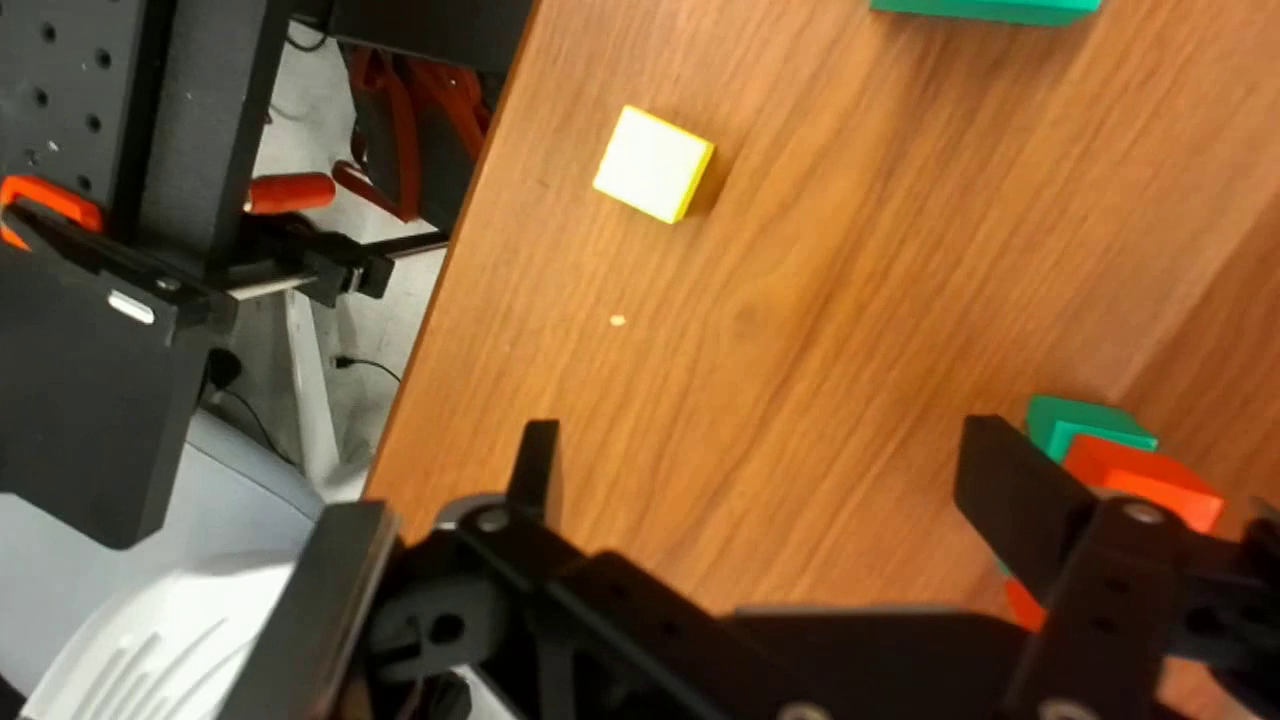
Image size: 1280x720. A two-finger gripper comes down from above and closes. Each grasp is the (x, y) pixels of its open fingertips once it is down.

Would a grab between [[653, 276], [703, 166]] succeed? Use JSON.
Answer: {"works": false, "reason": "finger_hits_object"}

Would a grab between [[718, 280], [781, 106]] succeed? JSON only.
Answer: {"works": false, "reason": "misses"}

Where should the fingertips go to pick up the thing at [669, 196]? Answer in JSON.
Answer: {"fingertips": [[596, 132], [729, 196]]}

